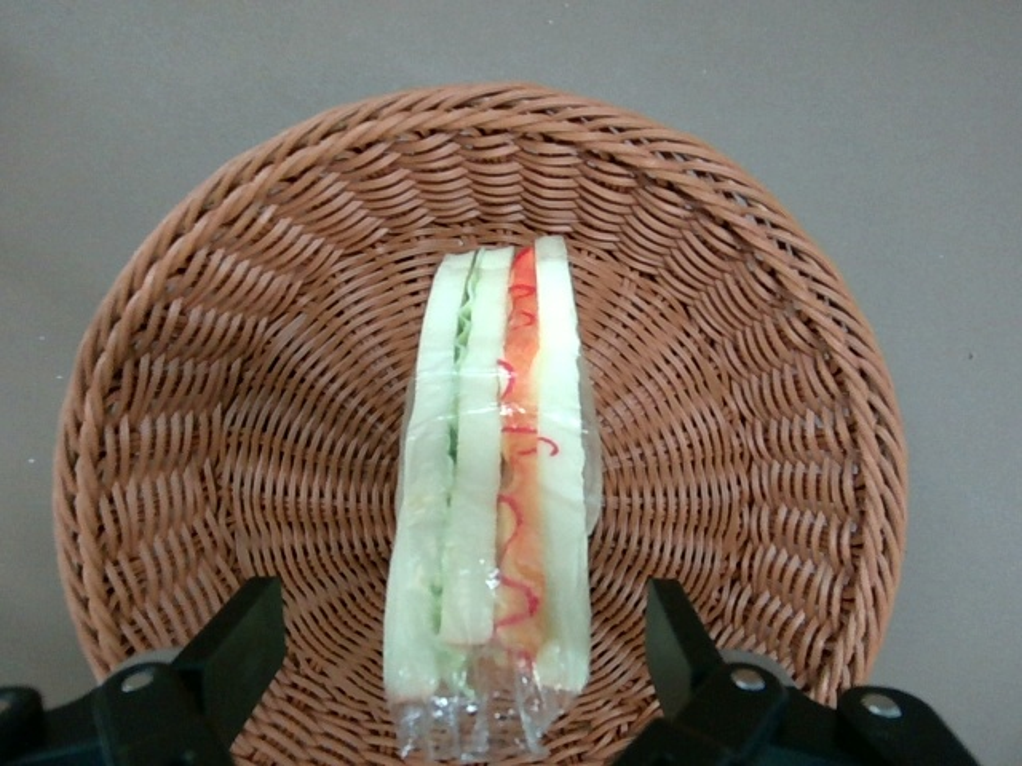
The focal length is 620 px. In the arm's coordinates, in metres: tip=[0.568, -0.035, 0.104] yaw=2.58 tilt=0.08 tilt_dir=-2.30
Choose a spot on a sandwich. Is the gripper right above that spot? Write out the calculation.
Sandwich: at (494, 461)
Where the gripper would land: (469, 589)
Gap right in the image: about 0.006 m
Gap up in the image: about 0.035 m
Image right, in the arm's axes = (cos(yaw), sin(yaw)) = (cos(2.58), sin(2.58)) = (-0.846, 0.533)
Image up, in the arm's axes = (-sin(yaw), cos(yaw)) = (-0.533, -0.846)
Move = gap right * image right + gap up * image up = 0.006 * (-0.846, 0.533) + 0.035 * (-0.533, -0.846) = (-0.024, -0.026) m
Goal = tip + move = (0.568, -0.035) + (-0.024, -0.026) = (0.544, -0.061) m
Length of the move = sqrt((-0.024)^2 + (-0.026)^2) = 0.035 m
Lined up (within 0.02 m)? 0.035 >= 0.02, so no
